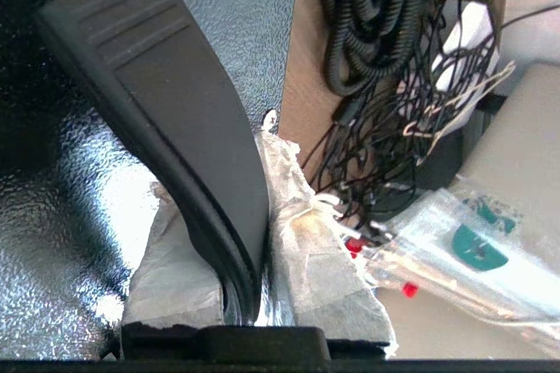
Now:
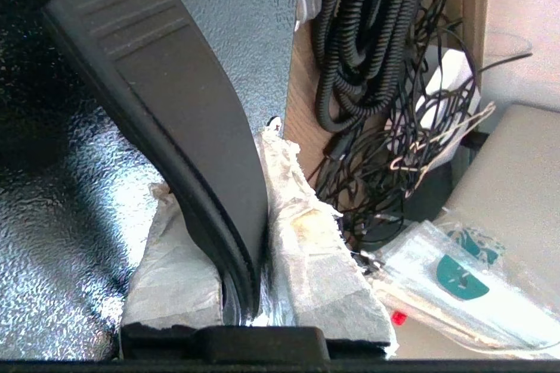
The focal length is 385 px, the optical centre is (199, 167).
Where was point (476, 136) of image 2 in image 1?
[493, 99]
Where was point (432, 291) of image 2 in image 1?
[447, 262]
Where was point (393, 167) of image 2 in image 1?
[406, 132]
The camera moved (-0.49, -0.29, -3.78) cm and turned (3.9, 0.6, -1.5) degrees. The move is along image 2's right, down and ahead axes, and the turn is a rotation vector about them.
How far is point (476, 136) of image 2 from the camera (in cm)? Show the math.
Match in image 1: (493, 99)
Lens distortion: small
With the camera's turn undone = (493, 99) rotated by (-3.9, -0.6, 1.5) degrees = (485, 134)
Shift in x = 485 - 476 = 9 px, too small to triangulate
Estimated depth ≈ 96.5 cm
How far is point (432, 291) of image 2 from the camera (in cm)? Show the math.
Match in image 1: (447, 262)
Lens distortion: small
With the camera's turn undone = (447, 262) rotated by (-3.9, -0.6, 1.5) degrees = (443, 296)
Shift in x = 443 - 432 = 11 px
Pixels from centre = 443 - 199 = 244 px
Depth = (focal length × move right - pixels from centre × move ahead) / shift = (385 × (-0.49) - 244 × (-3.78)) / 11 = (-188.65 - (-922.32)) / 11 = 733.67 / 11 = 66.7 cm
